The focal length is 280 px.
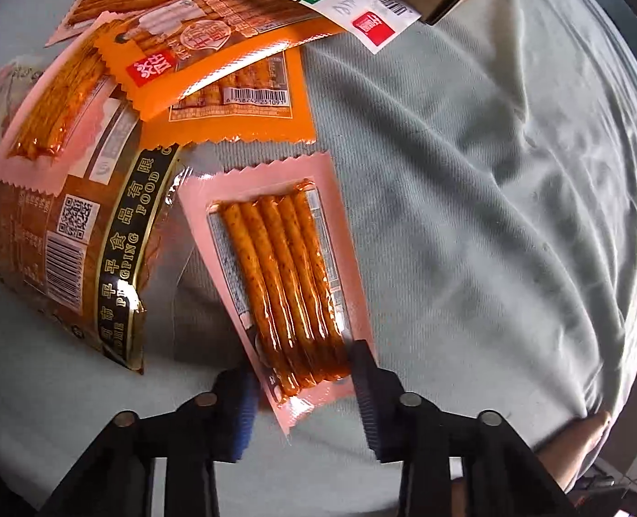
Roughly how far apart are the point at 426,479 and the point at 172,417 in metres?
0.065

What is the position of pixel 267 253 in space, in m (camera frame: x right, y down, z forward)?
(-0.016, -0.002, 0.093)

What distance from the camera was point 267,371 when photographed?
0.096 metres

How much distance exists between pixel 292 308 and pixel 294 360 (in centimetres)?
2.0

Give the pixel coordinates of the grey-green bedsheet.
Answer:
(468, 195)

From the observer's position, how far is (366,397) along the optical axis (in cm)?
8.0

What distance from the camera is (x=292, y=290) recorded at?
9.5cm

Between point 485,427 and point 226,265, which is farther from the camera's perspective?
point 226,265

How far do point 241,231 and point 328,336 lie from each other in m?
0.048

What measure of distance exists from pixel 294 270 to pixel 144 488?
8.2 centimetres

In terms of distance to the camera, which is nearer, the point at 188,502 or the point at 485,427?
the point at 188,502

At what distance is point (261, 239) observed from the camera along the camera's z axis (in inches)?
3.63

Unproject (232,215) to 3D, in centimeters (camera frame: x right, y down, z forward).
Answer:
(-2.8, -1.4, 8.9)

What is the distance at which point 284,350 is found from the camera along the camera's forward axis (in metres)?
0.096

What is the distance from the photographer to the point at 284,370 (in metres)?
0.097

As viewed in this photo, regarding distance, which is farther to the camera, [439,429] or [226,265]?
[226,265]

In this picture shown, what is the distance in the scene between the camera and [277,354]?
96 mm

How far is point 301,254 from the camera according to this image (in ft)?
0.316
